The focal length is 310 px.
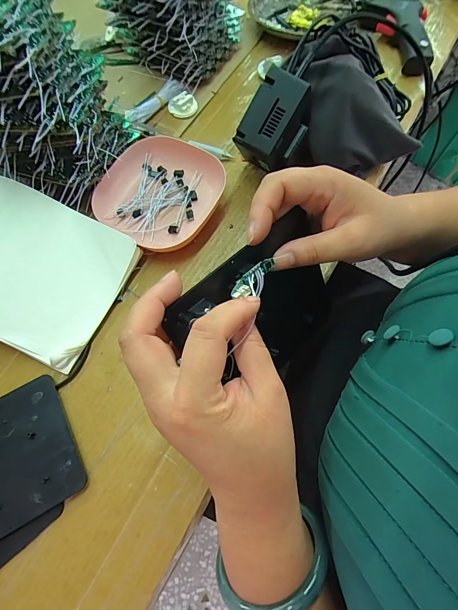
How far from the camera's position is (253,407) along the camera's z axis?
0.166 meters

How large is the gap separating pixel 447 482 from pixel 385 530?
36 millimetres

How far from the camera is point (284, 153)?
0.343 metres

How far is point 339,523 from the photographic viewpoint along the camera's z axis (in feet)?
0.541

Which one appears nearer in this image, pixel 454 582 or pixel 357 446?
pixel 454 582

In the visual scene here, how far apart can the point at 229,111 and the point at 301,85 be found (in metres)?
0.164

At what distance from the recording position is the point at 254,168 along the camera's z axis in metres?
0.397

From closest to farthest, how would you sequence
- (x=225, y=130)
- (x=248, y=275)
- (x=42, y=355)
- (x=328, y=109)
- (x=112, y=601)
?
(x=248, y=275) → (x=112, y=601) → (x=42, y=355) → (x=328, y=109) → (x=225, y=130)

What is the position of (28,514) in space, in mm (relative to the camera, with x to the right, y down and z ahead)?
(-165, 173, 257)

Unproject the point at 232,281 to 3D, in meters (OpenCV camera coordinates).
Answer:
(0.003, -0.016, 0.212)

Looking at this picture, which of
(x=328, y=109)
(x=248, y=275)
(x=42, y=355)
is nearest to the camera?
(x=248, y=275)

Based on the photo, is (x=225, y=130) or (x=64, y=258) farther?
(x=225, y=130)

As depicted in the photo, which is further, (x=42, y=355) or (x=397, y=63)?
(x=397, y=63)

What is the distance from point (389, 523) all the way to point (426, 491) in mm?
22

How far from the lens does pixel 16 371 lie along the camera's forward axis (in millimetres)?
310

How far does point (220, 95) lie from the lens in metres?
0.452

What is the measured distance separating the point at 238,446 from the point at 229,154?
36.2 cm

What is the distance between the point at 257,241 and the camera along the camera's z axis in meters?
0.206

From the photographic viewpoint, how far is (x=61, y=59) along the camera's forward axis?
0.966 feet

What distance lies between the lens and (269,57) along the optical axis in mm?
465

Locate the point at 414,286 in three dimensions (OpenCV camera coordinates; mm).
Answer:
(135, -14, 228)

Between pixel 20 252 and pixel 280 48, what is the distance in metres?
0.467

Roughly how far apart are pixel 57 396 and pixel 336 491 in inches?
10.11
